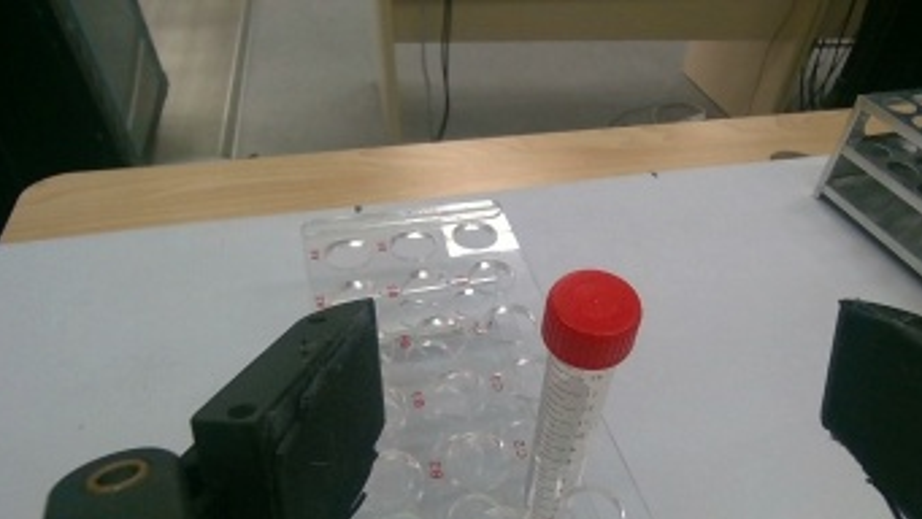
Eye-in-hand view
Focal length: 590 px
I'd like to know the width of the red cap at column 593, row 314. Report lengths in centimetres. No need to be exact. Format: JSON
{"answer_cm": 2}
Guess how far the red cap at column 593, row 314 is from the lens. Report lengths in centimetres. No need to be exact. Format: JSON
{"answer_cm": 12}
